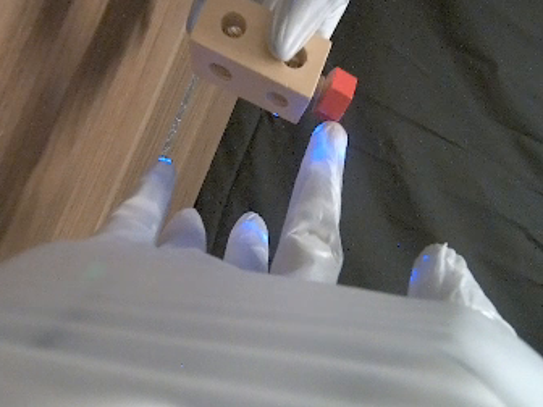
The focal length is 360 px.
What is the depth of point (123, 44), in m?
0.253
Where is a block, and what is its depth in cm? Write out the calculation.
Pixel: (259, 55)
Endpoints: (197, 23), (316, 86)
Apparent size = √((316 − 197)² + (86 − 23)²) = 135 px
Physical size ≈ 5.9 cm
Distance from the camera = focal length × physical size ÷ apparent size = 360 × 5.9 ÷ 135 = 15.7 cm
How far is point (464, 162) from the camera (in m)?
0.694
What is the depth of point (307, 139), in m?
0.675
